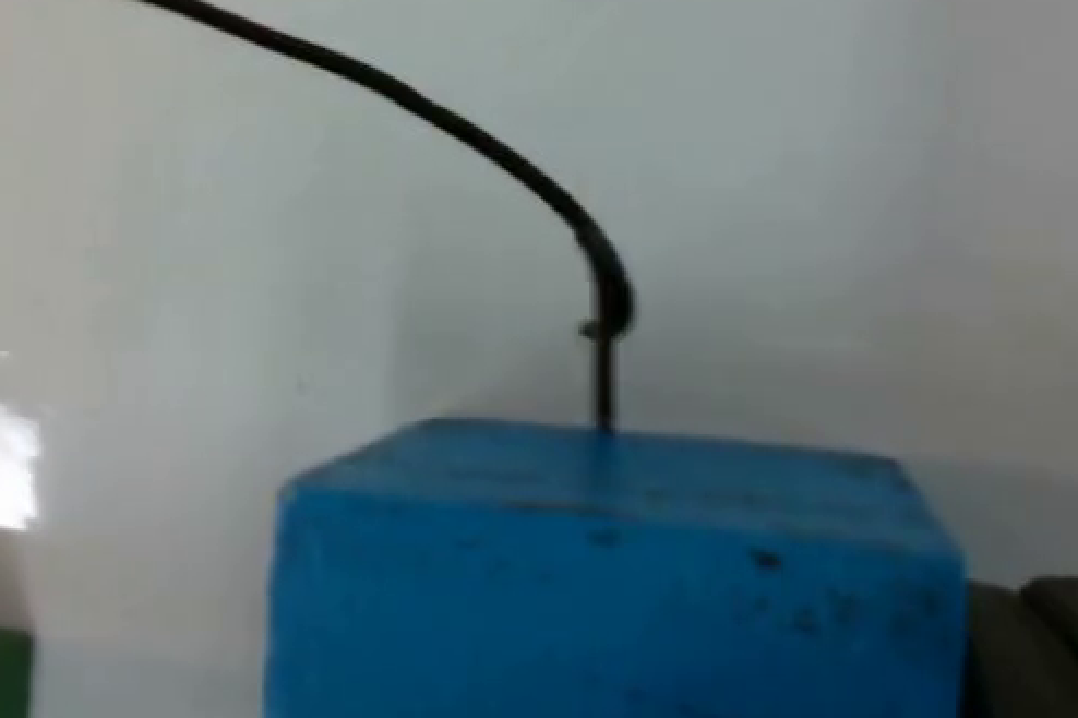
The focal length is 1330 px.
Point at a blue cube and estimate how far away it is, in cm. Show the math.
Pixel: (529, 614)
Edge pixels: (271, 613), (965, 613)
Span in pixels = 965 - 271 = 694 px
Physical span ≈ 5.0 cm
Distance from the camera = focal length * physical span / span in pixels = 1330 * 5.0 / 694 = 9.6 cm
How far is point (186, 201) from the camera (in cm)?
15.3
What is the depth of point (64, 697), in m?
0.156
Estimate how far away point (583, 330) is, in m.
0.144
